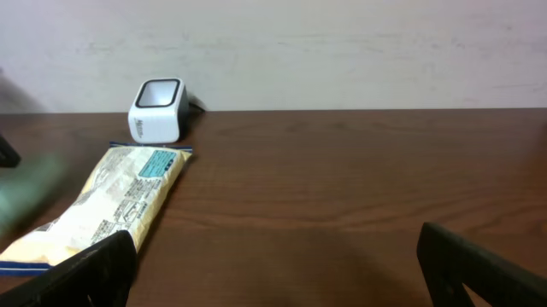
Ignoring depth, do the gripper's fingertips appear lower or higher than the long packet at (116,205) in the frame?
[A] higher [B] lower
[B]
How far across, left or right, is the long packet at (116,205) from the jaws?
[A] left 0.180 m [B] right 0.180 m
[A]
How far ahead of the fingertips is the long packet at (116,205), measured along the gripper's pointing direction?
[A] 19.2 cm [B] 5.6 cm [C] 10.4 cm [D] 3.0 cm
[A]
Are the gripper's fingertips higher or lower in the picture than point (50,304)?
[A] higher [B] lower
[A]
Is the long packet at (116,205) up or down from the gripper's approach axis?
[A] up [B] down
[B]
